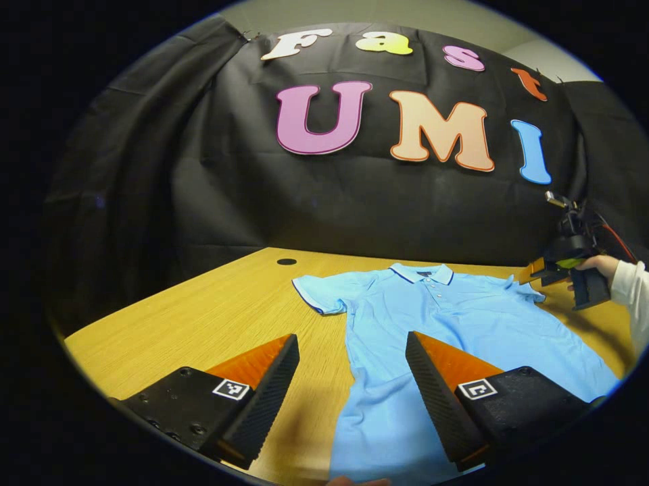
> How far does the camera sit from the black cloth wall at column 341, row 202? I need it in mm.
608 millimeters.
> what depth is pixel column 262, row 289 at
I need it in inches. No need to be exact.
15 inches.
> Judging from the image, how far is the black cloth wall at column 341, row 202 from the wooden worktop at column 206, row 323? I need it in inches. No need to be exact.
19 inches.
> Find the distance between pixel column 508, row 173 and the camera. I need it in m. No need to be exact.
0.47 meters.
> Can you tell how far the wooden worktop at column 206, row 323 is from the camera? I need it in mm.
247 millimeters.
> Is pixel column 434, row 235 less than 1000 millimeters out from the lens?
Yes.
